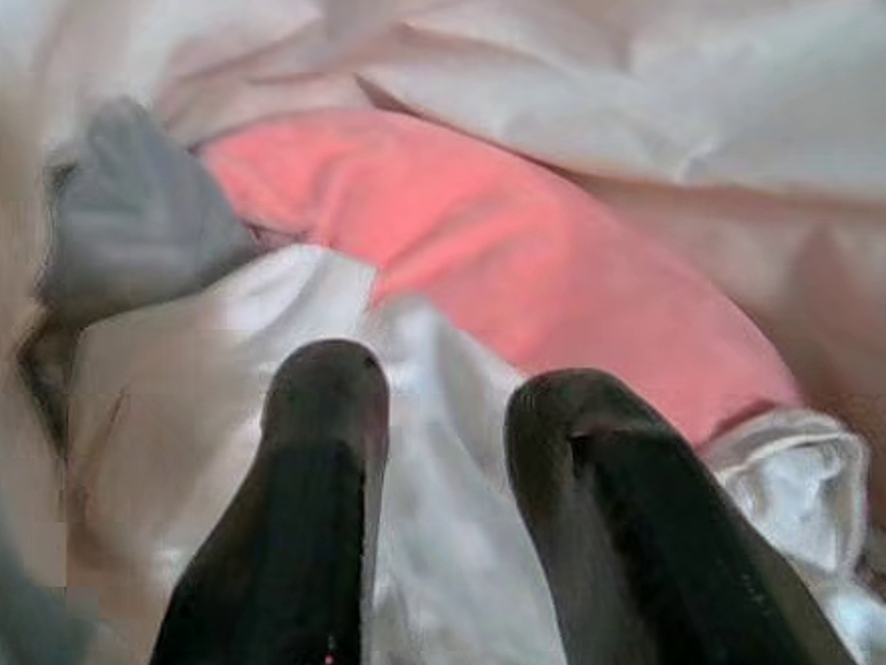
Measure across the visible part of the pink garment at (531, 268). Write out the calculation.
Physical size ≈ 25.1 cm
Endpoints: (243, 130), (799, 397)
Size in pixels = √((799 - 243)² + (397 - 130)²) = 617 px
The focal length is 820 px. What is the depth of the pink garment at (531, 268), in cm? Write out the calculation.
Depth = focal length × physical size / size in pixels = 820 × 25.1 / 617 = 33.4 cm
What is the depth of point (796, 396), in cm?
33.7
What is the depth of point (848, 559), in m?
0.292
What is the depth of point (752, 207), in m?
0.328
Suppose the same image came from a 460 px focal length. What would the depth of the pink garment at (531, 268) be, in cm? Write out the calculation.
Depth = focal length × physical size / size in pixels = 460 × 25.1 / 617 = 18.7 cm
